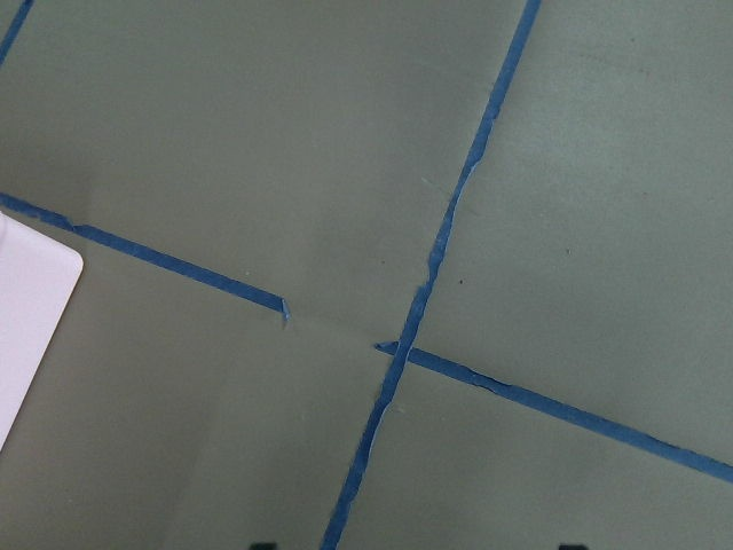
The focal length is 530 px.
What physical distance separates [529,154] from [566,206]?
0.045 meters

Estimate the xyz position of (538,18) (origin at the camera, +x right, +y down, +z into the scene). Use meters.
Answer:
(0.126, -0.188, 0.392)

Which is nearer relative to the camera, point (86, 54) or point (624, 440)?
point (624, 440)

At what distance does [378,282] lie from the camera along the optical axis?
0.367 m

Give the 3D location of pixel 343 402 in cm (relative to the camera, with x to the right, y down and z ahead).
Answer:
(-1.7, 8.7, 35.5)

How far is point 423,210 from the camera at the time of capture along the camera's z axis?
0.373m

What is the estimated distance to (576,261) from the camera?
354 millimetres

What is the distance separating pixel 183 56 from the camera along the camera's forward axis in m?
0.420

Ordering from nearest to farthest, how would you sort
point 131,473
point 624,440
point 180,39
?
point 624,440, point 131,473, point 180,39

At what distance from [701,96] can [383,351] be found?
0.282 metres

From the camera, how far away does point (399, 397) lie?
0.351 metres

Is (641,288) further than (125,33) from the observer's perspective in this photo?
No

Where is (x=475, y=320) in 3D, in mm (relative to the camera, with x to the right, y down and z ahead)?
(72, 31, 355)

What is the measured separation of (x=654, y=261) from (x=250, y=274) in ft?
0.902

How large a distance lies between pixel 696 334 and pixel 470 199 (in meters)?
0.168

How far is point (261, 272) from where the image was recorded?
1.242 feet

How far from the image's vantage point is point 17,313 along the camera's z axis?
0.338m

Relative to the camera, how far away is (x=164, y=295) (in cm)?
38.4

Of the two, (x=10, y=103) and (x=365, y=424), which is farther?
(x=10, y=103)

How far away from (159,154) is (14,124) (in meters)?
0.131

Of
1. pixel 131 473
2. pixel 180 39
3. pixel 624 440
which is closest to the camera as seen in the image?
pixel 624 440

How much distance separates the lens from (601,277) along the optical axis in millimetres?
351

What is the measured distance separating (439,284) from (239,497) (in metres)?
0.195
